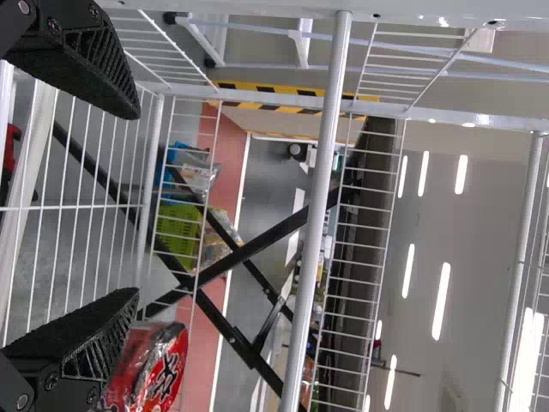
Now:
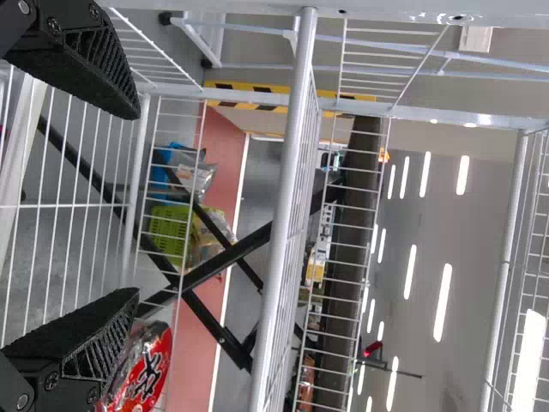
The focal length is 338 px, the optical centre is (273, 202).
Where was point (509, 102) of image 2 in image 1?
[508, 103]
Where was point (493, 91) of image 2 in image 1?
[493, 91]
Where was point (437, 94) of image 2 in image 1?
[437, 95]
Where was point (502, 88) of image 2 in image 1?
[502, 89]
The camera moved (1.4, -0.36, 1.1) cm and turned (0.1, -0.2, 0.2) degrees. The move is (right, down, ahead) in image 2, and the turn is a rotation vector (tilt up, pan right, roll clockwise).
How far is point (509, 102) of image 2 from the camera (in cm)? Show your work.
In image 1: (508, 103)
Lens distortion: small
With the camera's turn undone = (508, 103) rotated by (-0.1, 0.2, -0.2) degrees = (509, 103)
Disparity in y = 103 - 102 = 1 px, too small to triangulate
Estimated depth ≈ 134.6 cm
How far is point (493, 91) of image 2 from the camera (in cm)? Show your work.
In image 1: (493, 91)
Lens distortion: small
With the camera's turn undone = (493, 91) rotated by (-0.1, 0.2, -0.2) degrees = (494, 91)
Disparity in x = 494 - 493 = 1 px, too small to triangulate
Estimated depth ≈ 135.2 cm
